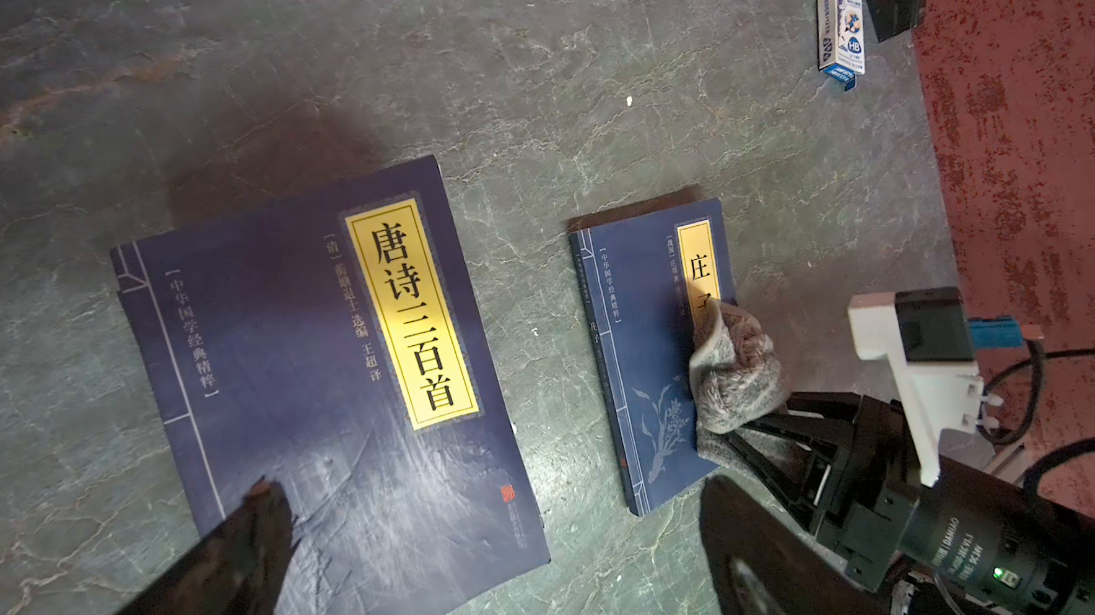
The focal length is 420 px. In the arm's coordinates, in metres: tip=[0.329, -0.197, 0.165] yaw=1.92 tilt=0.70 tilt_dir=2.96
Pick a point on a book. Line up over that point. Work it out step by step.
Book: at (305, 317)
Where the gripper would land: (412, 414)
Offset right in the picture ≈ -0.044 m
Offset up in the picture ≈ 0.039 m
Picture right, in the arm's axes = (cos(yaw), sin(yaw)) = (cos(1.92), sin(1.92)) = (-0.342, 0.940)
Picture up, in the arm's axes = (-sin(yaw), cos(yaw)) = (-0.940, -0.342)
Move = offset right × picture right + offset up × picture up = -0.044 × (-0.342, 0.940) + 0.039 × (-0.940, -0.342) = (-0.022, -0.055) m
New position = tip + move = (0.329, -0.197) + (-0.022, -0.055) = (0.307, -0.252) m
Length of the move = √((-0.022)² + (-0.055)²) = 0.059 m
Lined up before the move (within 0.02 m)? 0.059 ≥ 0.02, so no
